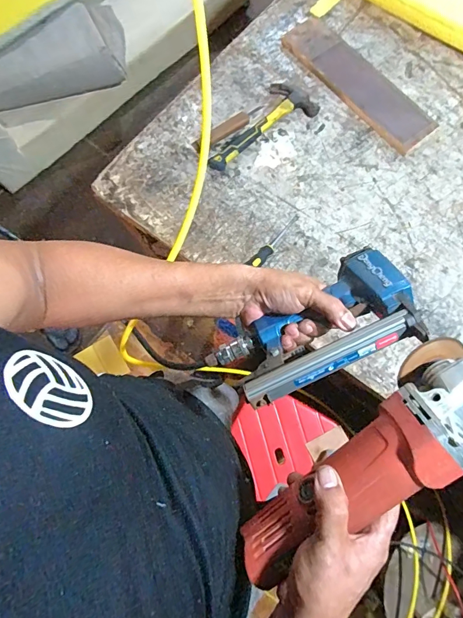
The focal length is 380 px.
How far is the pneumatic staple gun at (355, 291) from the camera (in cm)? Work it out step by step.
Edges: (207, 363), (408, 281)
Physical span: about 23.2 cm
Span in the image = sqrt((408 - 207)^2 + (363 - 281)^2) = 217 px
Distance = focal length * physical span / span in the image = 380 * 23.2 / 217 = 40.6 cm
